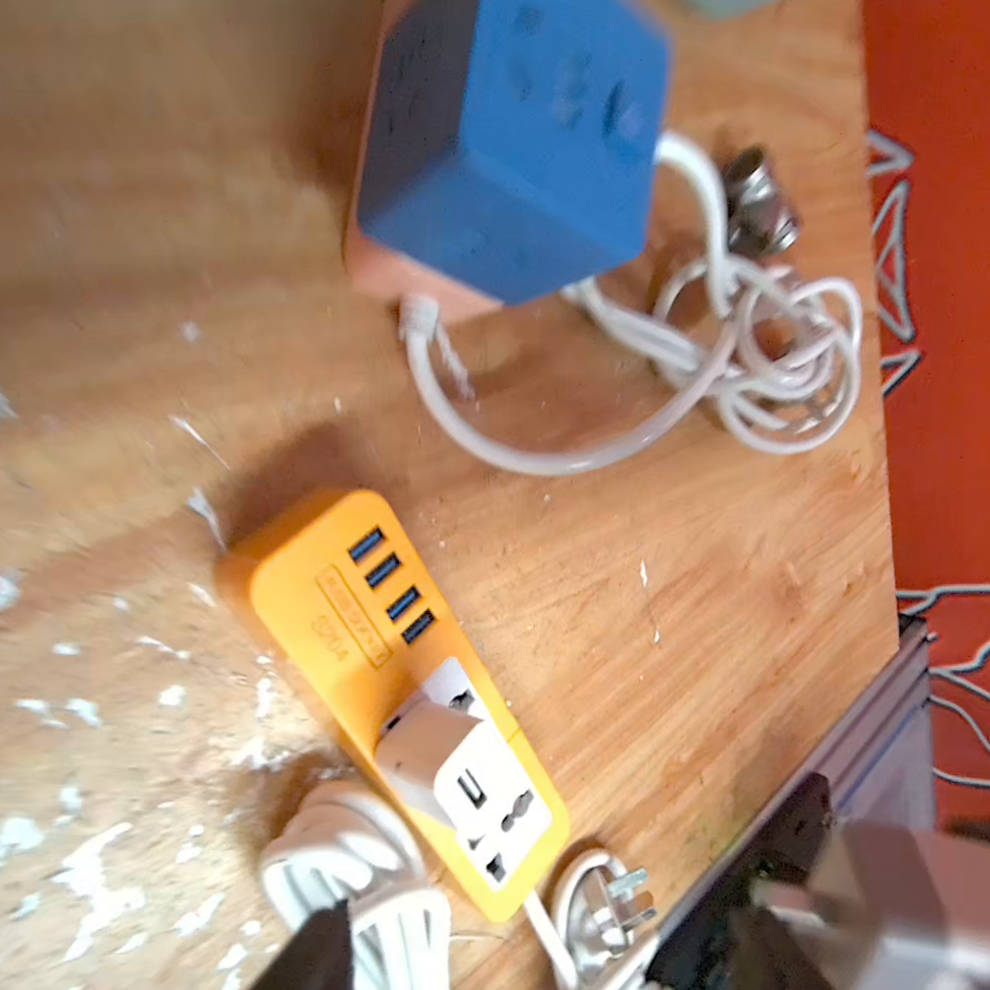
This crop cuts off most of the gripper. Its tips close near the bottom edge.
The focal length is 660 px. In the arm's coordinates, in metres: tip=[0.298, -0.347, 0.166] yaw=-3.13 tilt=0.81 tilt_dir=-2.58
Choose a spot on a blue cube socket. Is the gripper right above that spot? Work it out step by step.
Blue cube socket: pixel (505, 185)
Going straight down, the gripper lands at: (211, 707)
Gap right in the image: about 0.041 m
Gap up in the image: about 0.128 m
Image right, in the arm's axes = (cos(yaw), sin(yaw)) = (cos(-3.13), sin(-3.13)) = (-1.000, -0.012)
Image up, in the arm's axes = (-sin(yaw), cos(yaw)) = (0.012, -1.000)
Move = gap right * image right + gap up * image up = 0.041 * (-1.000, -0.012) + 0.128 * (0.012, -1.000) = (-0.039, -0.128) m
Goal = tip + move = (0.298, -0.347) + (-0.039, -0.128) = (0.259, -0.475) m
Distance to move = sqrt((-0.039)^2 + (-0.128)^2) = 0.134 m
Lined up (within 0.02 m)? 0.134 >= 0.02, so no
